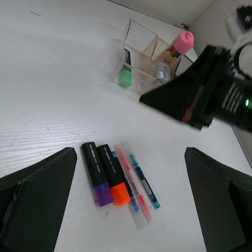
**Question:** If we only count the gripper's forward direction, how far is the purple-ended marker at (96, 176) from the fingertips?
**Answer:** Around 0.06m to go.

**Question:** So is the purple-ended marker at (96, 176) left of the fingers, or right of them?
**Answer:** The purple-ended marker at (96, 176)? left.

